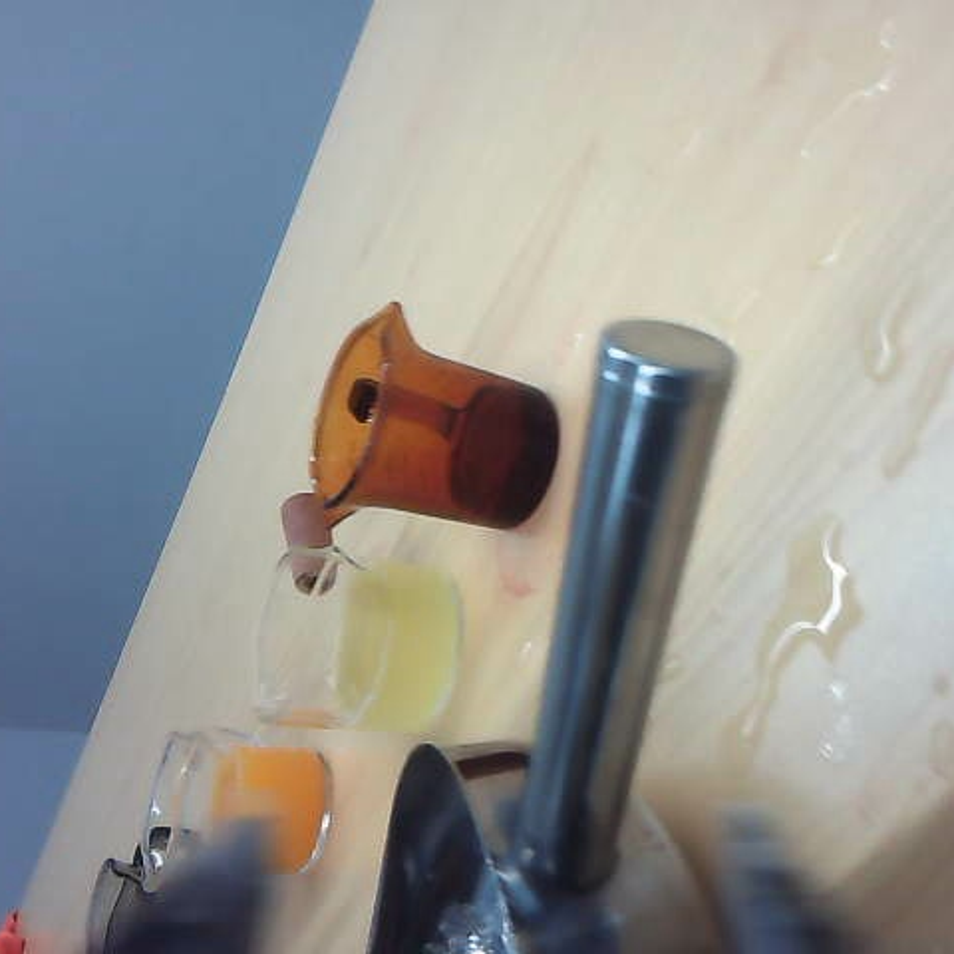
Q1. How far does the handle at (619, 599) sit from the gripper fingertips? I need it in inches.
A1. 1.6

